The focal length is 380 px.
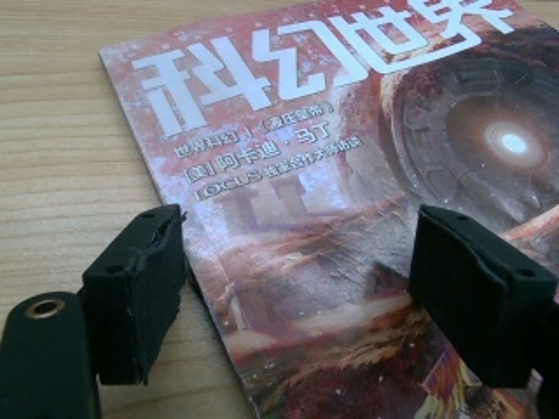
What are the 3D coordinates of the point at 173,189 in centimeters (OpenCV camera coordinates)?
(-2.9, -0.5, 10.3)

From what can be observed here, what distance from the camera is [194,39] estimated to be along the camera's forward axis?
14.8 cm

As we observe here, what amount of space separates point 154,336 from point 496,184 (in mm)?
112

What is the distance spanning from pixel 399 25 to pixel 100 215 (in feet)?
0.490

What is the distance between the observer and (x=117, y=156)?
5.09 inches

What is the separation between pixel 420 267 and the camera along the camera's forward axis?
91 mm

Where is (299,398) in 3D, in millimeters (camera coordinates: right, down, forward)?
(4, 40, 80)

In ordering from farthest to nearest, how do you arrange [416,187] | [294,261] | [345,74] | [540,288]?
[345,74] > [416,187] > [294,261] > [540,288]

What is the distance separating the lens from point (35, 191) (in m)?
0.117

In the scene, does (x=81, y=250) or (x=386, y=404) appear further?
(x=81, y=250)

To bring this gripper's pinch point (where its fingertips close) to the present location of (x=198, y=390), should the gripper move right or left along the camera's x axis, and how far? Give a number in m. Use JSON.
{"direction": "left", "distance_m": 0.024}

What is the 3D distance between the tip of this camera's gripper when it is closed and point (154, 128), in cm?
5.5

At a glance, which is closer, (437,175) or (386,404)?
(386,404)

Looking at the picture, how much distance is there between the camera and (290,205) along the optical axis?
105 millimetres

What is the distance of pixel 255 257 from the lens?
0.095 m

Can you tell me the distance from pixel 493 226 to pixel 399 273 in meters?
0.036

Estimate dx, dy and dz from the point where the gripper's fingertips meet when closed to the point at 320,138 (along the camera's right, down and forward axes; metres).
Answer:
(0.009, -0.031, 0.012)

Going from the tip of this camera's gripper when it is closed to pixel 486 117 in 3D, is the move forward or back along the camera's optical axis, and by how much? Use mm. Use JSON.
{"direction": "forward", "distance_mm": 31}

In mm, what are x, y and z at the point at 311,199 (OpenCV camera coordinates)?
(9, -3, 107)

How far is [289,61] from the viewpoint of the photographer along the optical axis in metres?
0.149

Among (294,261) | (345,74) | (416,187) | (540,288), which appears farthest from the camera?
(345,74)

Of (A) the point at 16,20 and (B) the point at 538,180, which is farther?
(A) the point at 16,20

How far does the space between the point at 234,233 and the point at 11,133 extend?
0.092 meters

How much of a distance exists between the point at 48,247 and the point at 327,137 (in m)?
0.093

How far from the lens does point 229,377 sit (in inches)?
3.46

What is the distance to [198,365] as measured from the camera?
90 mm

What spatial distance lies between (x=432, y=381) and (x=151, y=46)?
143 millimetres
